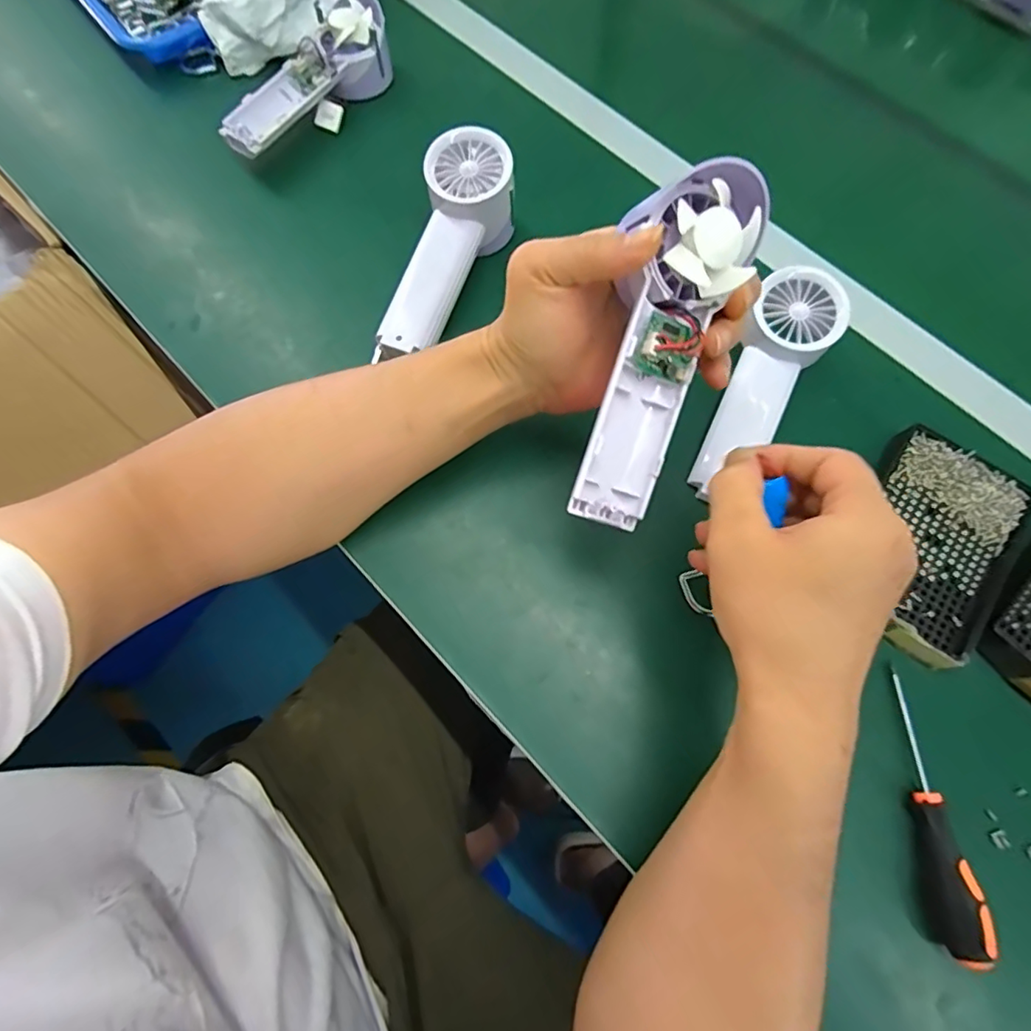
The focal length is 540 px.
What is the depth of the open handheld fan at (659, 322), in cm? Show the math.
Edge pixels: (709, 159), (617, 528)
Real size across the view ~ 19.0 cm
Apparent size = sqrt((709 - 617)**2 + (528 - 159)**2) = 380 px
Distance = focal length * real size / apparent size = 540 * 19.0 / 380 = 27.0 cm
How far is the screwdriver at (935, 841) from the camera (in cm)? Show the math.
Edge pixels: (890, 668), (990, 969)
Real size across the view ~ 17.9 cm
Apparent size = sqrt((990 - 890)**2 + (969 - 668)**2) = 317 px
Distance = focal length * real size / apparent size = 540 * 17.9 / 317 = 30.5 cm
